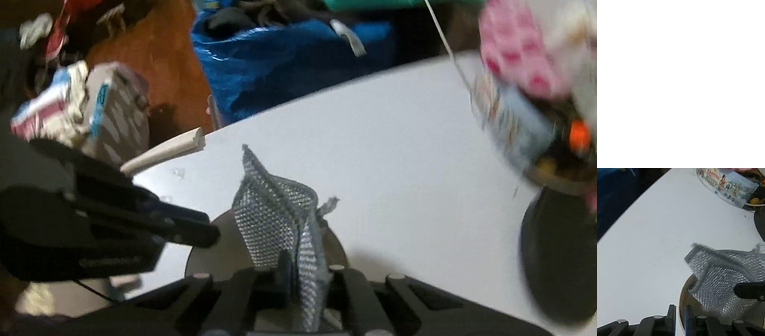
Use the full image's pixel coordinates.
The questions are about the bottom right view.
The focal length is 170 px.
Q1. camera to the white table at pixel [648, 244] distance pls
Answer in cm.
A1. The white table at pixel [648, 244] sits about 26.9 cm away.

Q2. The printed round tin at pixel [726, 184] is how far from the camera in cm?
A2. Close to 37.1 cm.

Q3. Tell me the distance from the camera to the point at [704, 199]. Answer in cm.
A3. Depth: 38.4 cm.

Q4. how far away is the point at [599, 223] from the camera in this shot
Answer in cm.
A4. 38.5 cm or so.

